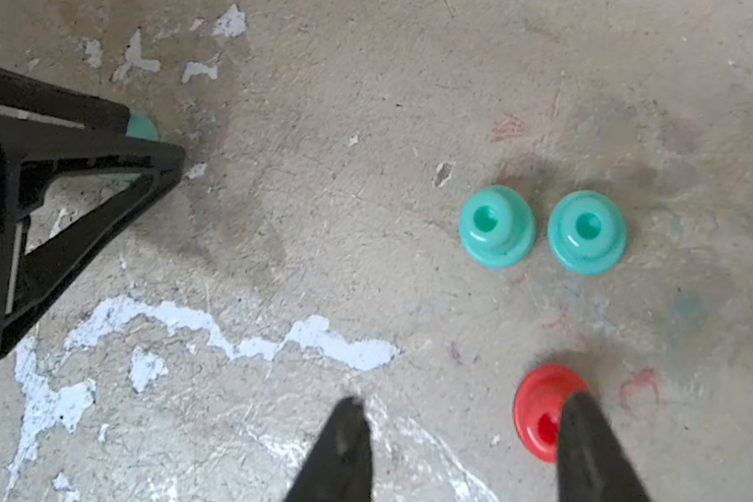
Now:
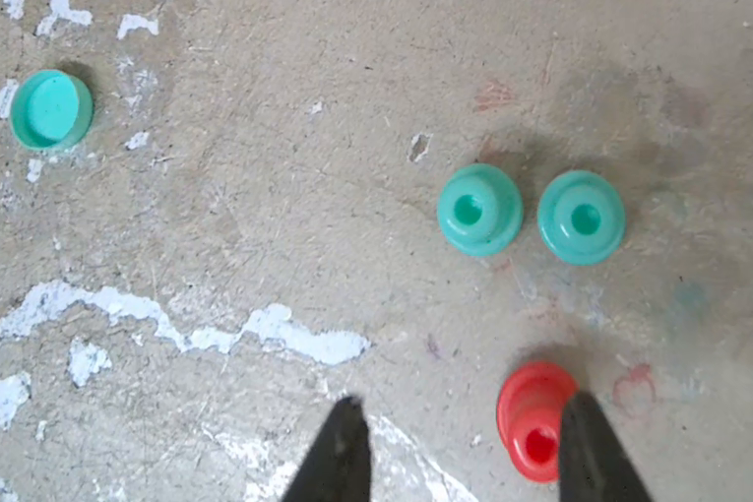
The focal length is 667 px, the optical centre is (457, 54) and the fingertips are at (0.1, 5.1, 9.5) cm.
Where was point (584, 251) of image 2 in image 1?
[587, 256]
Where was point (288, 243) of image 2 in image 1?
[327, 260]
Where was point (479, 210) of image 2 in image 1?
[495, 225]
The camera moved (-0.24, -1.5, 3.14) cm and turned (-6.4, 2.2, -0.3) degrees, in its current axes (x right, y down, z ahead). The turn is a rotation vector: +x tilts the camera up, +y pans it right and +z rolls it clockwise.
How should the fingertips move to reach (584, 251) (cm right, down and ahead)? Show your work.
In image 1: (587, 256)
Lens distortion: small
With the camera's turn undone = (587, 256) rotated by (6.4, -2.2, 0.3) degrees = (557, 177)
Parallax in y = 177 − 251 = -74 px
Pixels from centre = 177 − 54 = 123 px
Depth = (focal length × move down − pixels from centre × move ahead) / parallax = (667 × (-1.5) − 123 × 3.14) / (-74) = (-1000.5 − 386.22) / (-74) = -1386.72 / (-74) = 18.7 cm
Right of the camera ≈ 3.6 cm
Down from the camera ≈ 5.2 cm
Offset = (right, down, depth) − fingertips = (3.6, 5.2, 18.7) − (0.1, 5.1, 9.5) = (3.5, 0.1, 9.2) cm
Is that point where the fingertips would close? no
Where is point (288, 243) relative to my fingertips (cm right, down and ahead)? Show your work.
In image 1: (327, 260)
Lens distortion: small
With the camera's turn undone = (327, 260) rotated by (6.4, -2.2, 0.3) degrees = (303, 181)
Parallax in y = 181 − 243 = -62 px
Pixels from centre = 181 − 54 = 127 px
Depth = (focal length × move down − pixels from centre × move ahead) / parallax = (667 × (-1.5) − 127 × 3.14) / (-62) = (-1000.5 − 398.78) / (-62) = -1399.28 / (-62) = 22.6 cm
Right of the camera ≈ -5.7 cm
Down from the camera ≈ 6.0 cm
Offset = (right, down, depth) − fingertips = (-5.7, 6.0, 22.6) − (0.1, 5.1, 9.5) = (-5.8, 0.9, 13.1) cm
Is that point where the fingertips would close? no
